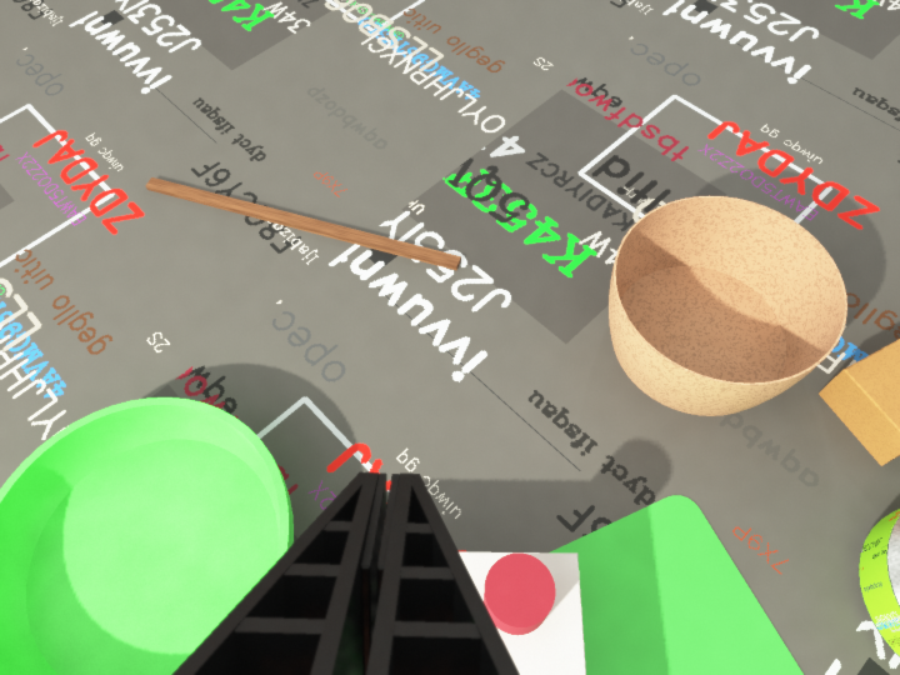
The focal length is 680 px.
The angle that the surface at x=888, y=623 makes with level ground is 90 deg.
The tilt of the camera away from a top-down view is 29 deg.
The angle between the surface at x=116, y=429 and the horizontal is 77 deg.
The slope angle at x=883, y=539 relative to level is 90 deg.
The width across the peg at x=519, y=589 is 3cm.
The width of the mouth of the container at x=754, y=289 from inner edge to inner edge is 11cm.
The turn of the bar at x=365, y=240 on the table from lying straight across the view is 19 deg.
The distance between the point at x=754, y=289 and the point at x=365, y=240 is 24cm.
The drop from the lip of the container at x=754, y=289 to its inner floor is 5cm.
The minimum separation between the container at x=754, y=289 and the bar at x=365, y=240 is 10cm.
